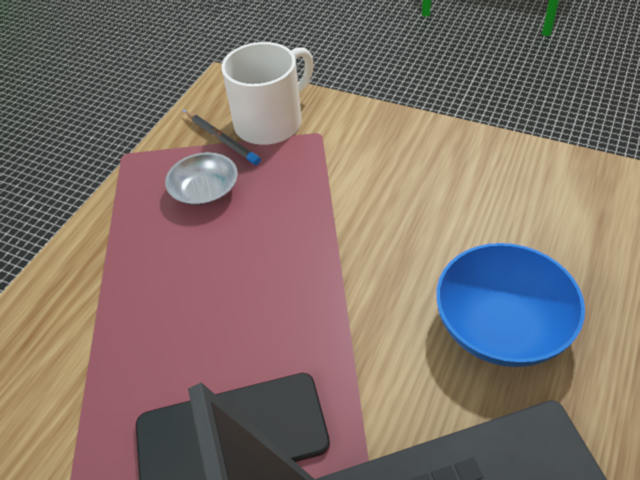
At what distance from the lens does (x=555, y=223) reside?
0.661 m

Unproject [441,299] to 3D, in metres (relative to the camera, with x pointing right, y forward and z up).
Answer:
(0.107, 0.575, -0.052)

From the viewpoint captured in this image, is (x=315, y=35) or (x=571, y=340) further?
(x=315, y=35)

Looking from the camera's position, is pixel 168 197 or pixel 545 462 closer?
pixel 545 462

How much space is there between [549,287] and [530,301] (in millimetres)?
21

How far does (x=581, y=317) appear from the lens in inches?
21.33

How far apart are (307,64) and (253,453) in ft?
1.714

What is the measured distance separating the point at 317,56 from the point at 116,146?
0.661m

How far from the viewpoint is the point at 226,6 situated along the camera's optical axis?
2218 mm

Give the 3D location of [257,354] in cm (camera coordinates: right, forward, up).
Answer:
(-5.5, 58.1, -10.2)

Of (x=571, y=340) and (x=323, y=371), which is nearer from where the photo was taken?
(x=571, y=340)

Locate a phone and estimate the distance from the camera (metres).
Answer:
[259,403], 0.541 metres

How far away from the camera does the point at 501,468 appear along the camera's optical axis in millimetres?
491

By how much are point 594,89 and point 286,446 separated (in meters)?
1.623

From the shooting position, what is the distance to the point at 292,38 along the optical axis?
6.784 ft

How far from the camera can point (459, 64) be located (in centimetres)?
192.5

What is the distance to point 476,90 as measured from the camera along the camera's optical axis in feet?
6.043

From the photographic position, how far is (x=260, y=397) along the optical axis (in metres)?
0.545
